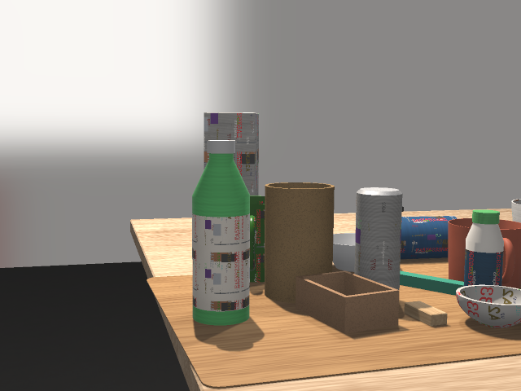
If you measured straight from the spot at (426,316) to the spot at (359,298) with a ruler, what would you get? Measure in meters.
0.084

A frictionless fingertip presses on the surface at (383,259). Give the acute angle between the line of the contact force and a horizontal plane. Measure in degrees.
0

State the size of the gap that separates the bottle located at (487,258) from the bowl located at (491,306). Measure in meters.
0.013

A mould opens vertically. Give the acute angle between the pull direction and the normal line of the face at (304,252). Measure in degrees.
90

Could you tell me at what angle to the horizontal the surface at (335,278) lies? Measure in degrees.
90

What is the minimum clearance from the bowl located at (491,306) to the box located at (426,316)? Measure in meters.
0.017

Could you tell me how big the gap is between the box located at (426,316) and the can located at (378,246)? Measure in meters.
0.028

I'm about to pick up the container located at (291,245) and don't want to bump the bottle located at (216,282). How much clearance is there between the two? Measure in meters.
0.059

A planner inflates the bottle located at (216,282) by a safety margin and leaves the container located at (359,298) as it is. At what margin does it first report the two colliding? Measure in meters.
0.059

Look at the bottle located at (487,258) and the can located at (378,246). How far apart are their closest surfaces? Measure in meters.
0.076

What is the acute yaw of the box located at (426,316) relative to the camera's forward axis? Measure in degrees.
20

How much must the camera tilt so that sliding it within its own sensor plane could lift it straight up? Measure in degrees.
6

